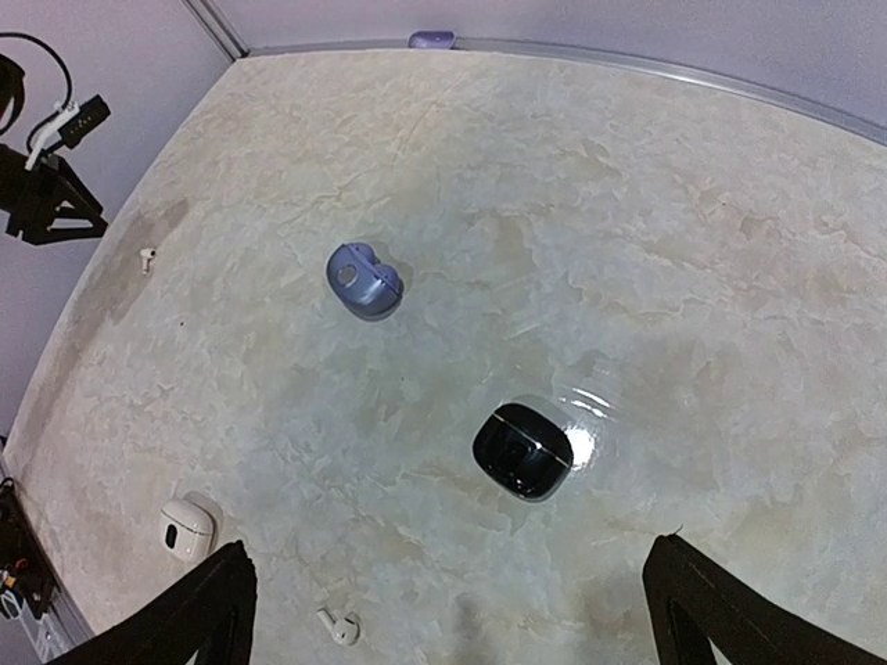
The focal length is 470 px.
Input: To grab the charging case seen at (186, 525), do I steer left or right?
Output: left
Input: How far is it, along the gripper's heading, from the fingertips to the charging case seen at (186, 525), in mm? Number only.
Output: 146
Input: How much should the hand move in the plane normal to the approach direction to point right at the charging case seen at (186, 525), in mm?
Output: left: 193, down: 168
